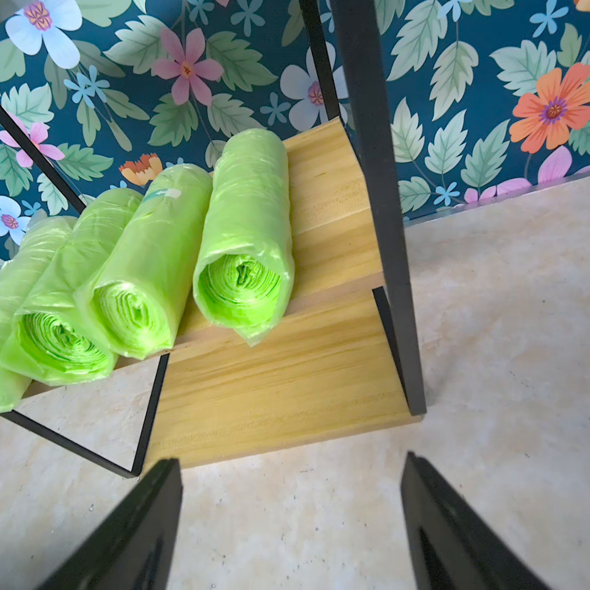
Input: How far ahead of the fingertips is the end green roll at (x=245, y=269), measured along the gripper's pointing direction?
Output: around 0.092 m
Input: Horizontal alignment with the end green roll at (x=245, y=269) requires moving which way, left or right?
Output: left
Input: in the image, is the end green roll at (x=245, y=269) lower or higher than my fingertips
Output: higher
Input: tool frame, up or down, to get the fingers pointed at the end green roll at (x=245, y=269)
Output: up
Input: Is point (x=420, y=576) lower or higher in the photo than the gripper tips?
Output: lower
